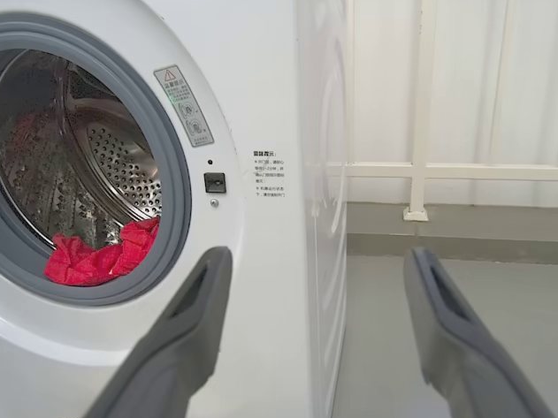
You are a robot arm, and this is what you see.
Comparing the drum at pixel (91,155) with the clothes at pixel (96,262), the nearer to the camera is the clothes.
The real-world distance between the clothes at pixel (96,262) and the drum at pixel (91,155) is approximately 38 centimeters.
The depth at the spot at pixel (395,244) is 127 centimeters.
The depth at the spot at pixel (507,285) is 109 centimeters.
Relative to the camera, the spot at pixel (87,49) sits at a depth of 43 centimeters.
The depth of the spot at pixel (391,148) is 142 centimeters.
Between the spot at pixel (130,153) and the spot at pixel (9,373), the one that lies farther from the camera is the spot at pixel (130,153).
From where the picture was taken, the spot at pixel (519,129) is about 130 centimeters away.
